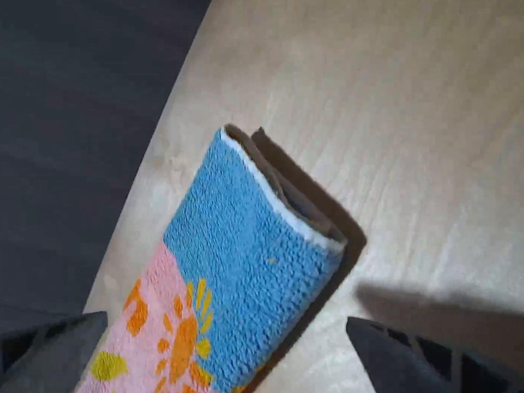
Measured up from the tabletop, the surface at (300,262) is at 29 mm.
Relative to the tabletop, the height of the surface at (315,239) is 28 mm.
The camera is 150 mm above the tabletop.
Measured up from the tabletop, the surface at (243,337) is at 30 mm.
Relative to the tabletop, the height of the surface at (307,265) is 26 mm.
